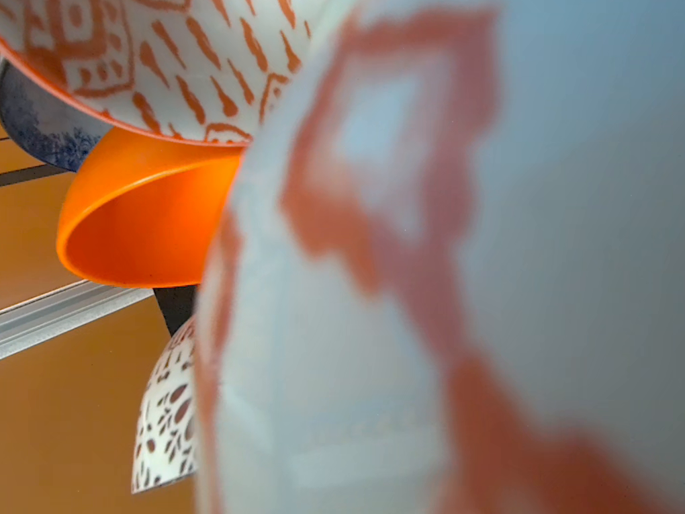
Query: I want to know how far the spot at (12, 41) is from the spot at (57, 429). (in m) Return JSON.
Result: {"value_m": 0.658}
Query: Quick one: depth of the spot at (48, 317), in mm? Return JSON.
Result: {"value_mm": 630}
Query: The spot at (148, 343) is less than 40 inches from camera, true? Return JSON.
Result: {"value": true}
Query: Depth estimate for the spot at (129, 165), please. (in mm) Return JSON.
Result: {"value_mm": 135}
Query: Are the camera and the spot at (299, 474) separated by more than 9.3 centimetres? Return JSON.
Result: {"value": false}
